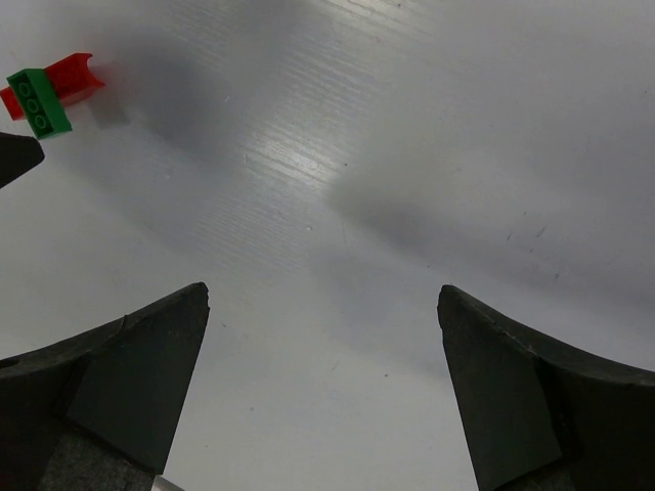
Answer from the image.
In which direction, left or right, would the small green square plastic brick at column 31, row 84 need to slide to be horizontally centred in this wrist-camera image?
right
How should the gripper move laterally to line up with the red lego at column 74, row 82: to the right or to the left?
left
